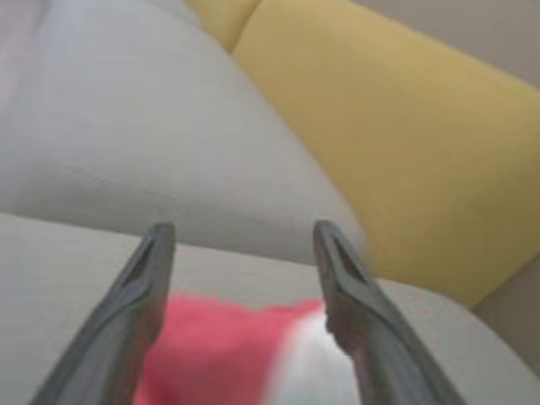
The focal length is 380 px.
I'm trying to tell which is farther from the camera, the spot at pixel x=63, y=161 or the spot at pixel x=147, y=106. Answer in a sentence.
Between the spot at pixel x=147, y=106 and the spot at pixel x=63, y=161, the one that lies farther from the camera is the spot at pixel x=147, y=106.

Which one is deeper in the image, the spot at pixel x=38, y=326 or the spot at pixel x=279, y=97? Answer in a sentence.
Out of the spot at pixel x=279, y=97 and the spot at pixel x=38, y=326, the one further from the camera is the spot at pixel x=279, y=97.

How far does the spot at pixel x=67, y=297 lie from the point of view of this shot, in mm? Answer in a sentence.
The camera depth at the spot at pixel x=67, y=297 is 214 millimetres.

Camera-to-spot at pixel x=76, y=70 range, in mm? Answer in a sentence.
The spot at pixel x=76, y=70 lies at roughly 537 millimetres from the camera.

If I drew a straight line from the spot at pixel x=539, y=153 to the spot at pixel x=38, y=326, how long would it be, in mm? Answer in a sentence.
In the real scene, the spot at pixel x=539, y=153 and the spot at pixel x=38, y=326 are separated by 690 millimetres, point to point.

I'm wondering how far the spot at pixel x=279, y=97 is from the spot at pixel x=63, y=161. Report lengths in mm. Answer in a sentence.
The spot at pixel x=63, y=161 and the spot at pixel x=279, y=97 sit about 801 millimetres from each other.

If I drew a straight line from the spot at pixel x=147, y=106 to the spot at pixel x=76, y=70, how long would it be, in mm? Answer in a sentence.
Going straight from the spot at pixel x=147, y=106 to the spot at pixel x=76, y=70 covers 123 millimetres.

